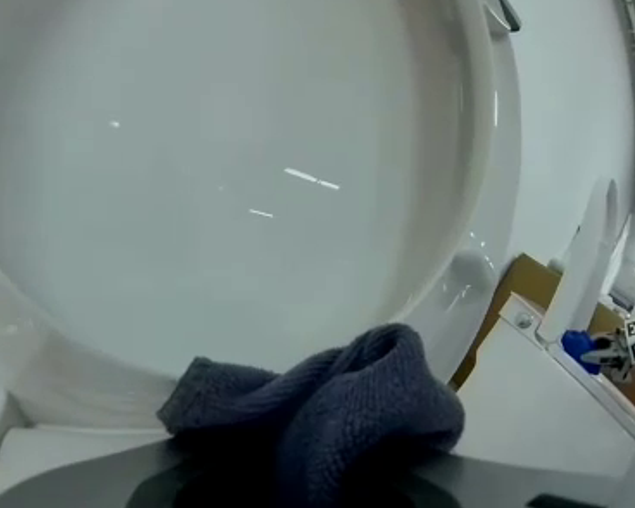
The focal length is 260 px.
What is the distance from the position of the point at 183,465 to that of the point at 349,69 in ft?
0.614

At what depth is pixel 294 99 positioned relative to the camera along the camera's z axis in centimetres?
12.2

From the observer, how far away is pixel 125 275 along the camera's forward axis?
0.098 metres

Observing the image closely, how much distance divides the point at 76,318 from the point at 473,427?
3.108 ft

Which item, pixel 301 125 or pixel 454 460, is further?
pixel 301 125

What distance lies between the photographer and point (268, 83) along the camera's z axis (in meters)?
0.115

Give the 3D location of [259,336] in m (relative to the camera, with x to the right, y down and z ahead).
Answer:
(-0.032, 0.046, 0.139)

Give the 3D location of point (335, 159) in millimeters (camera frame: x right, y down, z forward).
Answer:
(10, -52, 143)

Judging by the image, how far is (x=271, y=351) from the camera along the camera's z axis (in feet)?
0.474

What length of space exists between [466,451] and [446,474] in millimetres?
896

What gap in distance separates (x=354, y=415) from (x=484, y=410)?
2.810 feet

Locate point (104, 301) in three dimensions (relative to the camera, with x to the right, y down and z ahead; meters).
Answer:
(-0.096, 0.019, 0.094)

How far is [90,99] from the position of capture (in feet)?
0.253

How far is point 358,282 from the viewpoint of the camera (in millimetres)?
169

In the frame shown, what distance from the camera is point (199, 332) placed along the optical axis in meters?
0.121

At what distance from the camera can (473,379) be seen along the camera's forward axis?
69.8 centimetres

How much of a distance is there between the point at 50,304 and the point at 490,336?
3.008ft

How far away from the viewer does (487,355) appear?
27.01 inches

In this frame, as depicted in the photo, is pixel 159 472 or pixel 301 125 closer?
pixel 159 472

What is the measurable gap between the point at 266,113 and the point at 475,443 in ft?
3.095
